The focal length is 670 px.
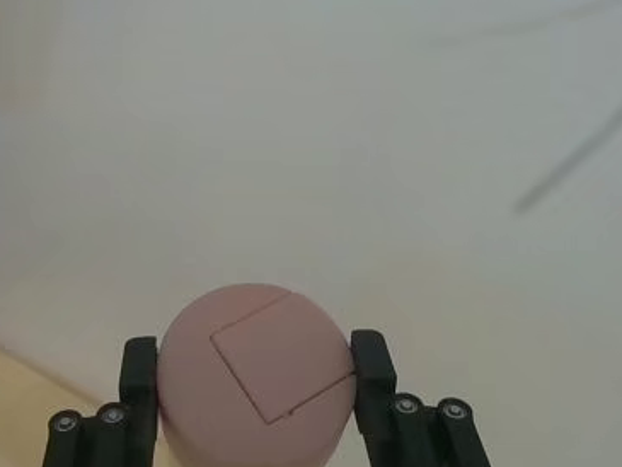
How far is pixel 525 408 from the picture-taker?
32.6 cm

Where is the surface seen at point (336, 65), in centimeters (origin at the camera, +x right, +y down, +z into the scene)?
(1.1, -7.3, 29.3)

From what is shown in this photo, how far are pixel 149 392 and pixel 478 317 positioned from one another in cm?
19.8

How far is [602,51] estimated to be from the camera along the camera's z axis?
0.271 meters

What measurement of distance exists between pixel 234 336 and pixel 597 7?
195 millimetres

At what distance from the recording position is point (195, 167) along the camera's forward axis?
1.046ft

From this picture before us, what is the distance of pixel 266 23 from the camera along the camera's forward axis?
0.953 feet

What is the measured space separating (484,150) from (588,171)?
0.041 meters

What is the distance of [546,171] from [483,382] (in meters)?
0.103

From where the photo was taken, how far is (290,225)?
0.321 m

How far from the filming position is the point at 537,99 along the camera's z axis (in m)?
0.283

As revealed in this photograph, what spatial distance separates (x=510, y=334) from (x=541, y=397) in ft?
0.111

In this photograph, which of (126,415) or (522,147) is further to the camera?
(522,147)

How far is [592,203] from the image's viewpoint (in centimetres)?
29.4

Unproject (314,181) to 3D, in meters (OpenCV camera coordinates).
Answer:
(0.001, -0.024, 0.312)

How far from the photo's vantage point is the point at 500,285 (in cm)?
31.1

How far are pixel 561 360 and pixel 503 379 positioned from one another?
0.027 metres

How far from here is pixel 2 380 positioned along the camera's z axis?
0.360 meters

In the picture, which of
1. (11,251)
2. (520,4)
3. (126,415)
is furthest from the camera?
(11,251)

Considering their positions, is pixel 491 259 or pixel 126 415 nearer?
pixel 126 415

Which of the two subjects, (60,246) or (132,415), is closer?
(132,415)

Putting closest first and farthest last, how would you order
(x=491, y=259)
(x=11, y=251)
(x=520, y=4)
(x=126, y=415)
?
(x=126, y=415), (x=520, y=4), (x=491, y=259), (x=11, y=251)

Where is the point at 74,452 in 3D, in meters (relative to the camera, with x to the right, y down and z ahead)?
(-0.049, 0.046, 0.136)
